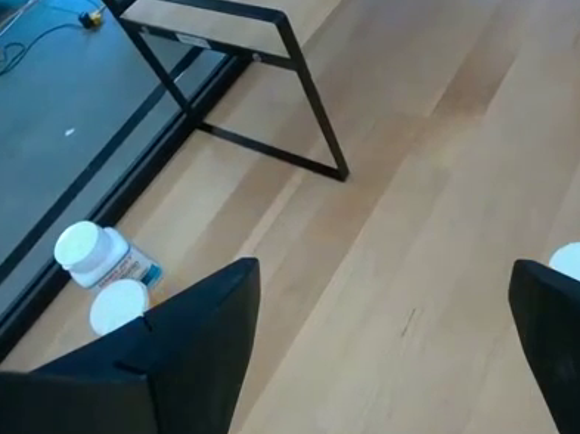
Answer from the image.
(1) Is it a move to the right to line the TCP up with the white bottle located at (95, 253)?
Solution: no
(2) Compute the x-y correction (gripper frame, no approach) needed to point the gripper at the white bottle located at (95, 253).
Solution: left by 206mm / down by 110mm
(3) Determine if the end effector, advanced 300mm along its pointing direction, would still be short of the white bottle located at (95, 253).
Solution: no
